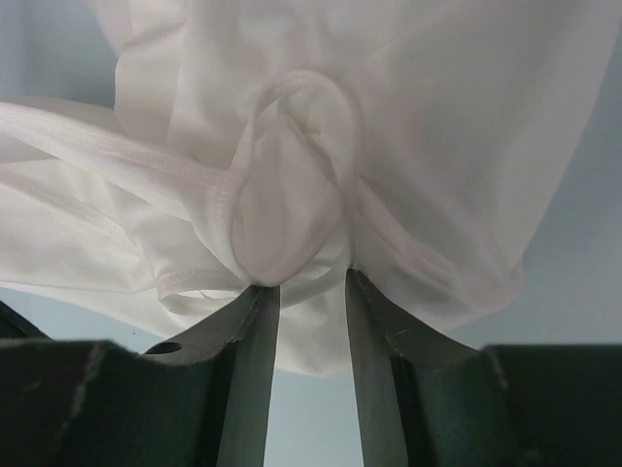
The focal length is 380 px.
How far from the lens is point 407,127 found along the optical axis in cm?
13.0

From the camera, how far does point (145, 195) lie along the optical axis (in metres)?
0.144

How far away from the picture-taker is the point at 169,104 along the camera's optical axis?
15.0 cm

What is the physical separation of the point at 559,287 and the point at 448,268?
39mm

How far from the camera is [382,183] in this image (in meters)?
0.137

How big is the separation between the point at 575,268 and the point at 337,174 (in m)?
0.087

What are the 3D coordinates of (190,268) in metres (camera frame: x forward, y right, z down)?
(0.146, -0.048, 0.012)

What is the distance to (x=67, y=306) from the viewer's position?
264 millimetres

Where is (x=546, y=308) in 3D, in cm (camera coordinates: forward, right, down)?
(13.5, 8.3, 2.6)

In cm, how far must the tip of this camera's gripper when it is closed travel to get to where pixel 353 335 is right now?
3.3

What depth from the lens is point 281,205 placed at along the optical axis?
135 millimetres

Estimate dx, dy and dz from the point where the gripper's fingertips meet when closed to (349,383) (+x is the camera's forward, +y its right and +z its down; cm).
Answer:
(3.0, 1.7, 5.3)

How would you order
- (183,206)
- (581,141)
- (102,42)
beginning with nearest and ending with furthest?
(581,141), (183,206), (102,42)

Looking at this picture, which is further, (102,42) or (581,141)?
(102,42)

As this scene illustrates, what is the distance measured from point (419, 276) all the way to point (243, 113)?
89 millimetres

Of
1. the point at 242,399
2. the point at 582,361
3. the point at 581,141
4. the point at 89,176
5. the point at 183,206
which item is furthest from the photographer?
the point at 89,176

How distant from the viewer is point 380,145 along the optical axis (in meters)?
0.134

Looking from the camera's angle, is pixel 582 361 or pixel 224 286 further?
pixel 224 286

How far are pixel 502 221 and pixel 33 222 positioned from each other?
193mm

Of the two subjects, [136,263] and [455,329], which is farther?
[136,263]

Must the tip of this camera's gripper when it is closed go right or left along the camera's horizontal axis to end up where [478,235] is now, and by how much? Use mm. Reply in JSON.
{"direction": "right", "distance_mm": 58}

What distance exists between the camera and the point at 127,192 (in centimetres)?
15.5

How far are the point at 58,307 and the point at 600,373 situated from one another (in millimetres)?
317

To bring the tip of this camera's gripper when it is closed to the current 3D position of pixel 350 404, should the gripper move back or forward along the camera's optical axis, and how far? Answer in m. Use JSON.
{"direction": "forward", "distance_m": 0.034}

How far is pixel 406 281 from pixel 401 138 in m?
0.050

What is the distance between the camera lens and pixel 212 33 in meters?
0.136

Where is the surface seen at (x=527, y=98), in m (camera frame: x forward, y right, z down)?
(0.118, 0.066, -0.043)
